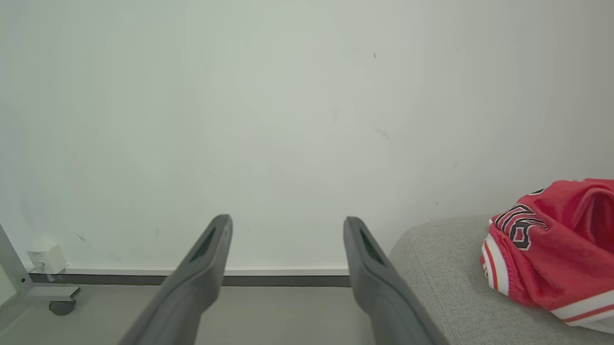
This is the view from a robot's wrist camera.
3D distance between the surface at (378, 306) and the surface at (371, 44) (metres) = 0.606
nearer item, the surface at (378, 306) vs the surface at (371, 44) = surface at (378, 306)
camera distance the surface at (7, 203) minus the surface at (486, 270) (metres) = 0.487
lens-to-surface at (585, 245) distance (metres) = 0.229
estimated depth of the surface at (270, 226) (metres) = 0.753
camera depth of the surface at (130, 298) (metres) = 0.799
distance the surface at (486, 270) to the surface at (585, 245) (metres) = 0.101
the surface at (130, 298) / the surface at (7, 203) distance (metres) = 0.492
